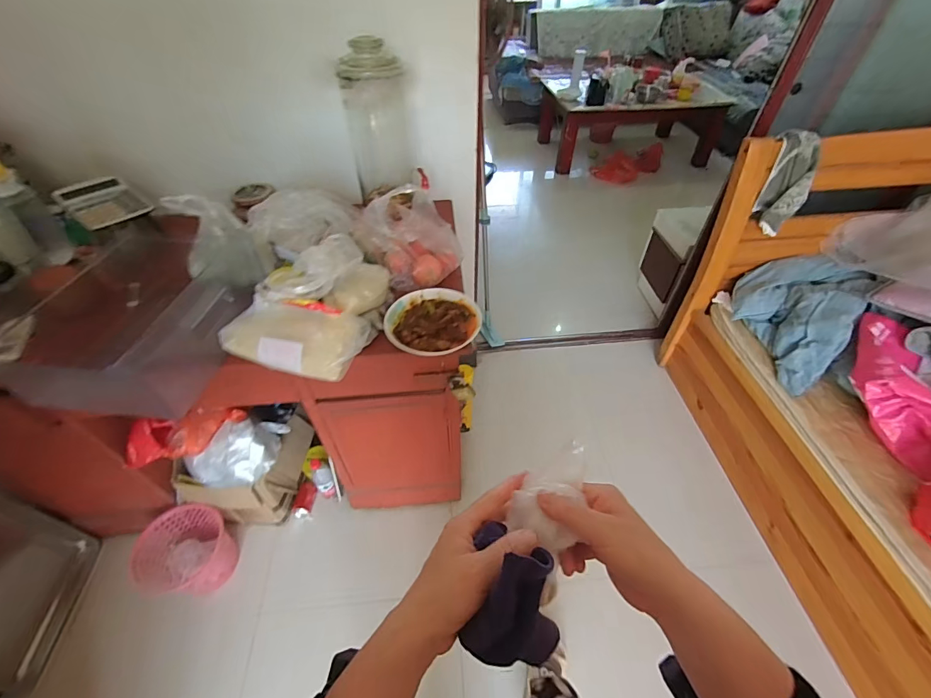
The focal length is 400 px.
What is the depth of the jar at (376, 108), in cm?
104.0
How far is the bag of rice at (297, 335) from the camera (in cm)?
82.7
